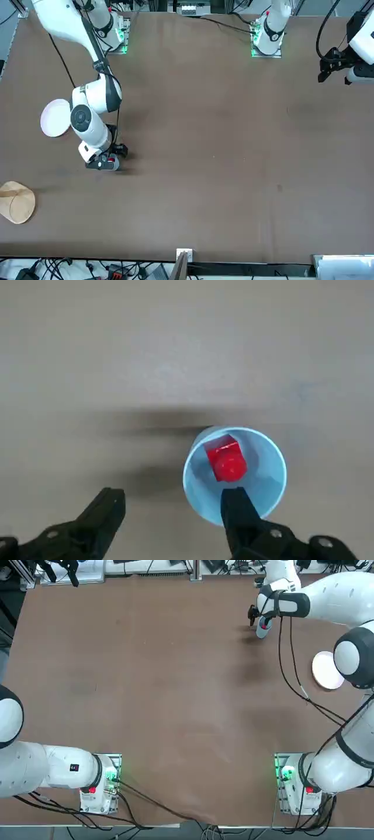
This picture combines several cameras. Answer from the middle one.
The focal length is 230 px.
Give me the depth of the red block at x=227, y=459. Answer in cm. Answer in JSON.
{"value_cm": 19.7}
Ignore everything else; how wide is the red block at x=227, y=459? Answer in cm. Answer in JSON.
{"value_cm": 3.0}
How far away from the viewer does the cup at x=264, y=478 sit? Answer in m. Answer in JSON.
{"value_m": 0.190}
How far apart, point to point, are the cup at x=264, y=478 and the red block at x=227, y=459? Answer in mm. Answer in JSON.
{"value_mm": 34}
